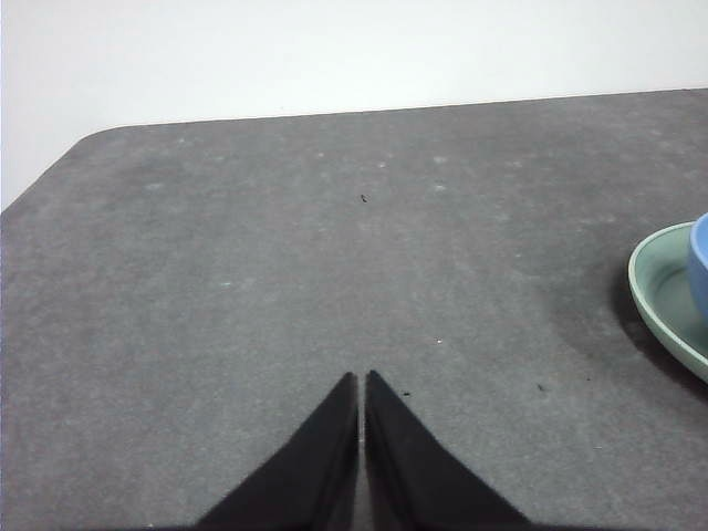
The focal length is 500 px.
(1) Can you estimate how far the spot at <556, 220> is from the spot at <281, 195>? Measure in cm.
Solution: About 25.1 centimeters apart.
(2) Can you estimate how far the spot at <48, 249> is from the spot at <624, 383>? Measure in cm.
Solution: About 42.6 centimeters apart.
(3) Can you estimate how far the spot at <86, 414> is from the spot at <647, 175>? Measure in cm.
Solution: About 51.2 centimeters apart.
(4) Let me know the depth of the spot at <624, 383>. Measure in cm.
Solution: Looks like 27.5 centimeters.
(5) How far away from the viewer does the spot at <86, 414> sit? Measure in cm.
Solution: The spot at <86, 414> sits about 26.7 centimeters away.
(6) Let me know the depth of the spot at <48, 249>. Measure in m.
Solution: Around 0.409 meters.
